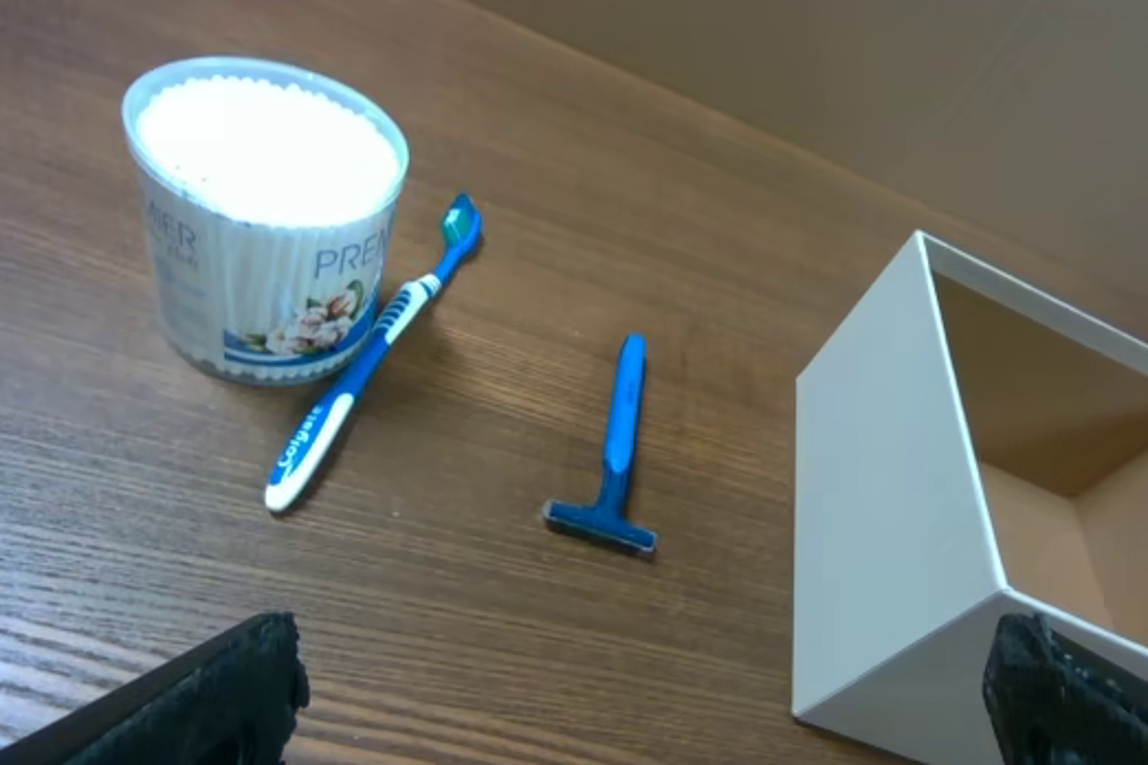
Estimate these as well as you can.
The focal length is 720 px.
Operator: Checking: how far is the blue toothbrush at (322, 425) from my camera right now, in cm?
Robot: ~24.5 cm.
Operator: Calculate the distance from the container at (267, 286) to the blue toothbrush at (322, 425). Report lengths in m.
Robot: ~0.050 m.
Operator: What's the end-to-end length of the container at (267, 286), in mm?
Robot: ~109 mm.
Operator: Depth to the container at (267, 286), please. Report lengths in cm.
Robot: ~22.2 cm.
